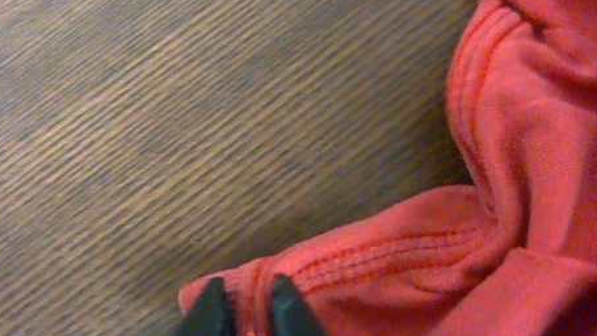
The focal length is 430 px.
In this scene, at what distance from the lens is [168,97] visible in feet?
0.38

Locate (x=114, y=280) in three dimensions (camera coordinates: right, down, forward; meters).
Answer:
(-0.049, 0.030, 0.110)

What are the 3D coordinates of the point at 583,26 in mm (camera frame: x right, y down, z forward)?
(70, -35, 110)

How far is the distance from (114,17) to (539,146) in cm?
11.6

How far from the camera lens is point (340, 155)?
0.385 ft

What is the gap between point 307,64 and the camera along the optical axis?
0.394 ft

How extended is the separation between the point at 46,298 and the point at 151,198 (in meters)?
0.04

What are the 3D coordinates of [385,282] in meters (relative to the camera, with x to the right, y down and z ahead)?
(0.019, 0.026, 0.101)

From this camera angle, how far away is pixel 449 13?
0.407 ft

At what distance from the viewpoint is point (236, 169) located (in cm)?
11.5

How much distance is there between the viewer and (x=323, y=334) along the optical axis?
70 millimetres

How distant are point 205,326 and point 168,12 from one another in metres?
0.09

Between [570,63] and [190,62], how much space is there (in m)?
0.10

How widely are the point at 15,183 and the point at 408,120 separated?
0.364 ft

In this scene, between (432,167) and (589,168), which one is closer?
(589,168)

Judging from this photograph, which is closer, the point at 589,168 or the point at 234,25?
the point at 589,168

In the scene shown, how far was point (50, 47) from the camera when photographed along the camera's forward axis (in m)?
0.12

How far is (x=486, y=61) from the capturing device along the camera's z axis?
4.26 inches

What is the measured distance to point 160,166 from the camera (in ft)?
0.38

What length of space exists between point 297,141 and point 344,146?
0.01 m
